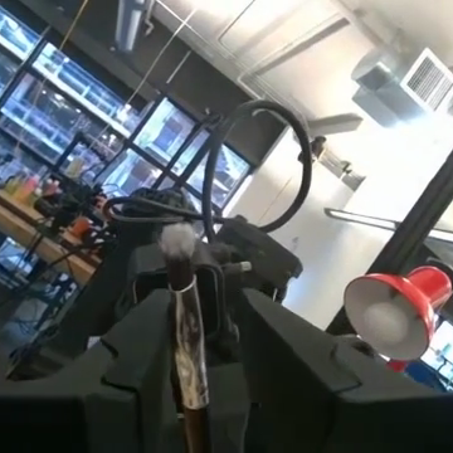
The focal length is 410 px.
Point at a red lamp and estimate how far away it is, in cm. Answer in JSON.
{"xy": [395, 306], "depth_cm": 54.0}
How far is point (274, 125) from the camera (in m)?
4.78
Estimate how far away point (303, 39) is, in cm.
331.8
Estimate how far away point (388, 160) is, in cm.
391.2
